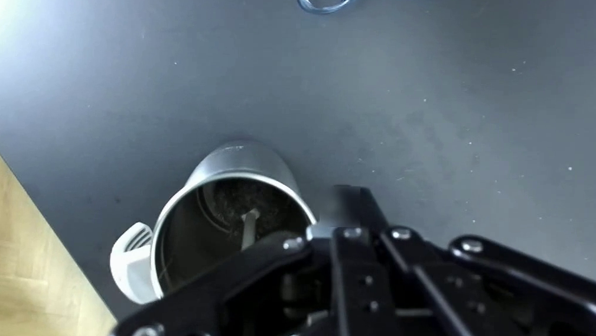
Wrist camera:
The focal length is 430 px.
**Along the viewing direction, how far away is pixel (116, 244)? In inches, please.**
Pixel (116, 244) sits 16.7 in from the camera.

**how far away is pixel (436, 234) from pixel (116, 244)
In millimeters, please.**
The direct distance between pixel (116, 244) and pixel (436, 234) works out to 329 mm.

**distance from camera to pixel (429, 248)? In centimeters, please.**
The depth of pixel (429, 248) is 12.5 cm.

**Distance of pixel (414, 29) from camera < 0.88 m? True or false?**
true

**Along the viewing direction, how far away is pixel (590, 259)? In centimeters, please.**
Pixel (590, 259) appears at a camera distance of 48.5 cm.

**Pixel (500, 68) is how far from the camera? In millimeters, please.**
Seen from the camera, pixel (500, 68) lies at a depth of 451 mm.

